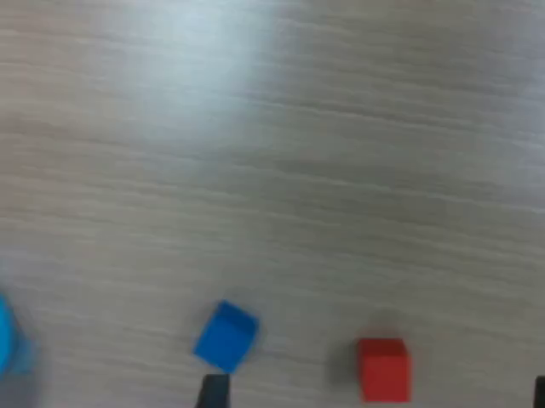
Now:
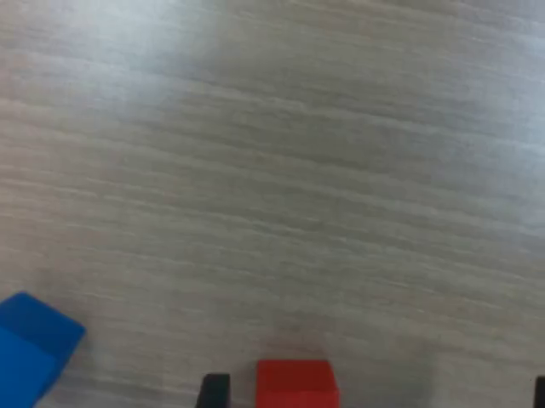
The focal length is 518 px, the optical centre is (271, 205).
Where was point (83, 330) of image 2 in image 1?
[259, 320]
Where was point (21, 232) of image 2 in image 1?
[219, 264]
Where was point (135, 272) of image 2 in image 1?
[285, 287]
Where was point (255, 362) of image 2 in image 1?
[357, 340]
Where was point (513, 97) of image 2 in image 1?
[516, 179]
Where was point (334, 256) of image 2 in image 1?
[405, 276]
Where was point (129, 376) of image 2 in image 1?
[282, 347]
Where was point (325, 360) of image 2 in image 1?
[401, 338]
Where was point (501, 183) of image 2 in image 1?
[509, 231]
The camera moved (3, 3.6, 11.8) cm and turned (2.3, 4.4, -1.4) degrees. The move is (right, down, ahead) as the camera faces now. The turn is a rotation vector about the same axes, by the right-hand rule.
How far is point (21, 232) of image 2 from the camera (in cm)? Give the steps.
Match in image 1: (219, 264)
Lens distortion: small
Corrected for the turn = (219, 264) rotated by (-2.3, -4.4, 1.4) degrees = (176, 284)
Shift in x = 176 - 21 = 155 px
Pixels from centre = 176 - 271 = -95 px
Depth = (focal length * move right - pixels from centre * move ahead) / shift = (518 * 3 - (-95) * 11.8) / 155 = (1554 - (-1121)) / 155 = 2675 / 155 = 17.3 cm
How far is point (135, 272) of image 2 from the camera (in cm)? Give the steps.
Match in image 1: (285, 287)
Lens distortion: small
Corrected for the turn = (285, 287) rotated by (-2.3, -4.4, 1.4) degrees = (243, 308)
Shift in x = 243 - 135 = 108 px
Pixels from centre = 243 - 271 = -28 px
Depth = (focal length * move right - pixels from centre * move ahead) / shift = (518 * 3 - (-28) * 11.8) / 108 = (1554 - (-330.4)) / 108 = 1884.4 / 108 = 17.4 cm
